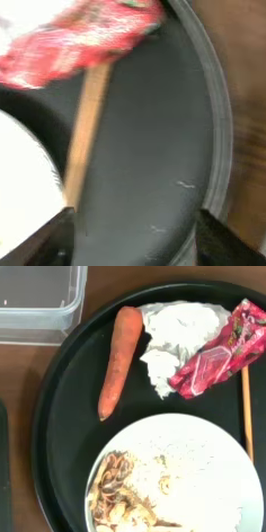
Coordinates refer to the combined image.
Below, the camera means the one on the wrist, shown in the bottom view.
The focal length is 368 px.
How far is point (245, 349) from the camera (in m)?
0.408
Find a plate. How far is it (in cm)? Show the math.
Position in the image: (249, 477)
Edges: (85, 496), (261, 496)
Size in pixels = 261 - 85 = 176 px
Real size ~ 18.7 cm
Depth = focal length * real size / size in pixels = 368 * 18.7 / 176 = 39.1 cm
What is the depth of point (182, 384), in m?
0.400
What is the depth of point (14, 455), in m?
0.400
